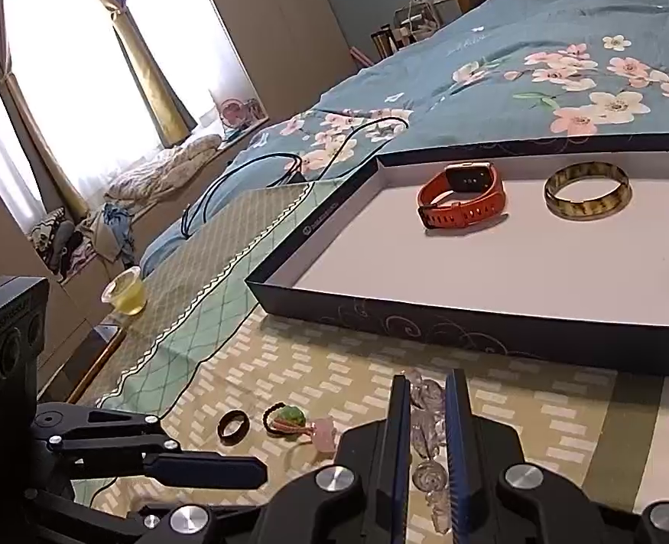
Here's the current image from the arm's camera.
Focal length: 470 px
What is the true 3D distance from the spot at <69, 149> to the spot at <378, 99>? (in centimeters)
around 188.2 cm
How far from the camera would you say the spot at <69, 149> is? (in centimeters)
around 220.8 cm
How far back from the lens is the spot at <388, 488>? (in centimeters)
around 7.8 cm
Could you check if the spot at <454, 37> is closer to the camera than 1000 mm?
no
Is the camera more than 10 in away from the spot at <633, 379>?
no
